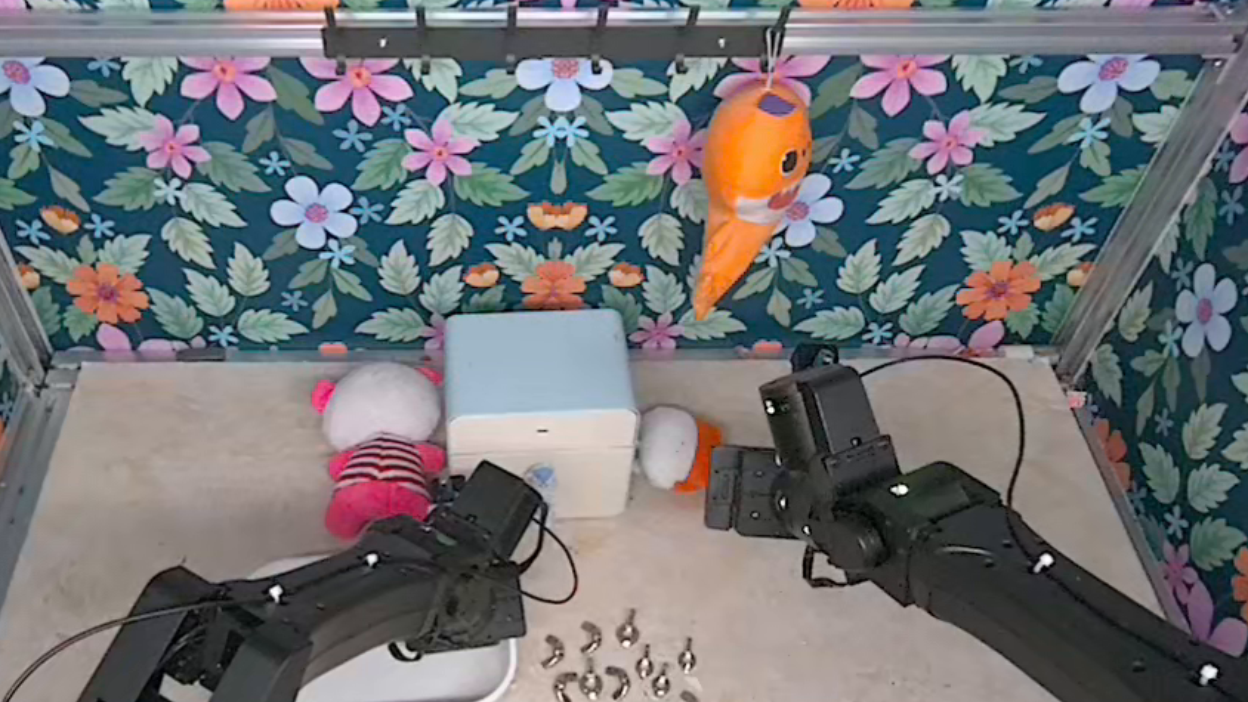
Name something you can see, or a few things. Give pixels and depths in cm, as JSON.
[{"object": "orange hanging fish plush", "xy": [760, 126], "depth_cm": 93.5}, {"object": "black hook rail", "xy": [691, 43], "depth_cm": 93.4}]
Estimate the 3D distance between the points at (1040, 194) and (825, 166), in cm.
22.6
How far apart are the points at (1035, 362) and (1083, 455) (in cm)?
13.3
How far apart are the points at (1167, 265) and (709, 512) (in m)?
0.627
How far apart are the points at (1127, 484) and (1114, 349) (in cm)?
15.1
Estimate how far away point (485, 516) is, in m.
0.800
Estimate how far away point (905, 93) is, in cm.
101.8
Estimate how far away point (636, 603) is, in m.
1.035
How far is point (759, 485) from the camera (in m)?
0.814
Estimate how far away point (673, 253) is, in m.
1.161
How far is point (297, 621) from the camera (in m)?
0.555
